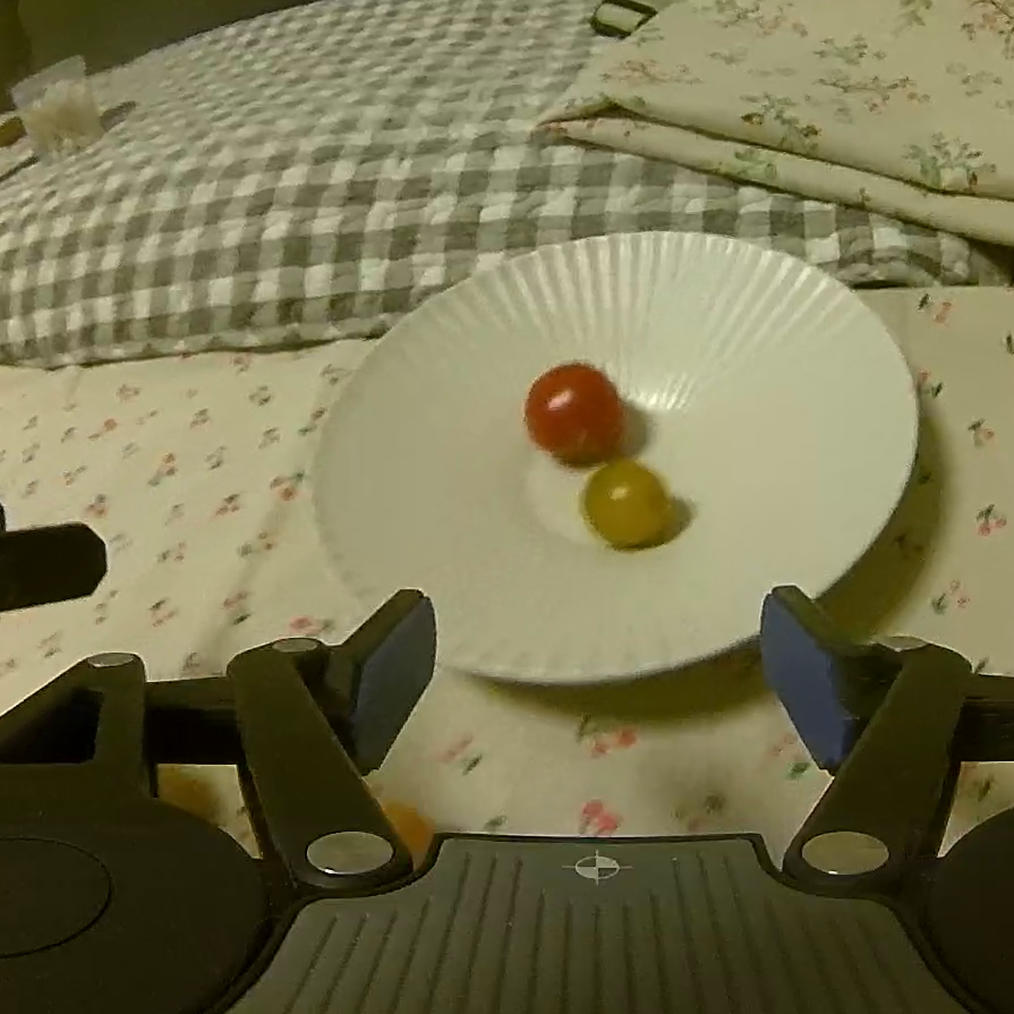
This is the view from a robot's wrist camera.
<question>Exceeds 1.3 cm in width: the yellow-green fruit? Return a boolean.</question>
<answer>true</answer>
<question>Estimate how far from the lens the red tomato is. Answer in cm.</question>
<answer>approximately 30.3 cm</answer>
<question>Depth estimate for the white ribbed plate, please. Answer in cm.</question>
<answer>approximately 27.8 cm</answer>
